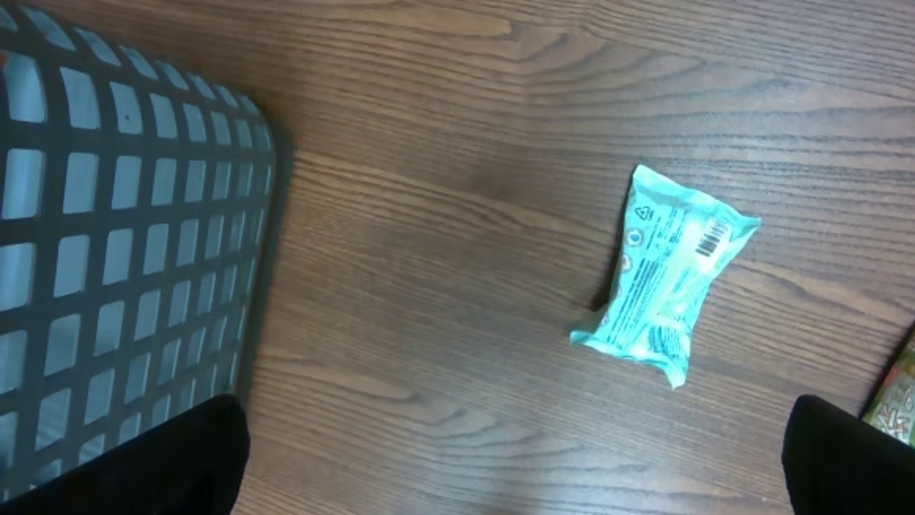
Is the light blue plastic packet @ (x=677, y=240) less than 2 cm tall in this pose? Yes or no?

no

